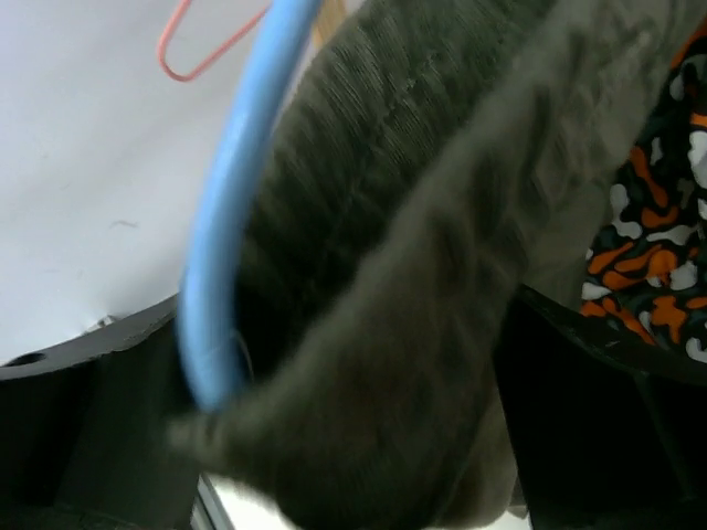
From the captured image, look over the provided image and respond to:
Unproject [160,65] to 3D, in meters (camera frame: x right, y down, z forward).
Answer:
(-0.242, -0.217, 0.528)

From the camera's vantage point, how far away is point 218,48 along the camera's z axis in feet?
1.829

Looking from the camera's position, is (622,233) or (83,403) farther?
(622,233)

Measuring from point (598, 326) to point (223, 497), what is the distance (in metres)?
0.514

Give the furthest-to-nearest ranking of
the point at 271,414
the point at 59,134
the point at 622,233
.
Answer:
1. the point at 59,134
2. the point at 622,233
3. the point at 271,414

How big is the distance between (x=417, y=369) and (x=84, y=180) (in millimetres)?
573

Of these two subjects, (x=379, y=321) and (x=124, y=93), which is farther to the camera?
(x=124, y=93)

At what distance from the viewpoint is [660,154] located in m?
0.359

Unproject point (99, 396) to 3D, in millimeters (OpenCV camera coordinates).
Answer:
(-44, 26, 72)

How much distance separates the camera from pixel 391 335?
10.3cm

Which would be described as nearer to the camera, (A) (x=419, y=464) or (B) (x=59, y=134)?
(A) (x=419, y=464)

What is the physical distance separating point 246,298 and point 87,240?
1.880 feet

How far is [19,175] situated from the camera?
496mm

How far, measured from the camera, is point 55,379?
0.204 ft

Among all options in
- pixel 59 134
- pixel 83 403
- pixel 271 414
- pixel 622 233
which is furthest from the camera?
pixel 59 134

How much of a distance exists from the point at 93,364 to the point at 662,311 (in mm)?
403

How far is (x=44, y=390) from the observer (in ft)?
0.198

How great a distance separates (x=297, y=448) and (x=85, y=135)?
1.817ft

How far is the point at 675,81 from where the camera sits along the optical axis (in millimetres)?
343

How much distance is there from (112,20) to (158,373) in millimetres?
523

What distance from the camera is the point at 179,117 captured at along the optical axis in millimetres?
573

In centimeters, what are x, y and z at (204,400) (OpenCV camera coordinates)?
(-3.8, 3.7, 10.4)

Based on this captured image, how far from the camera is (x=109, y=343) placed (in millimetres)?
81
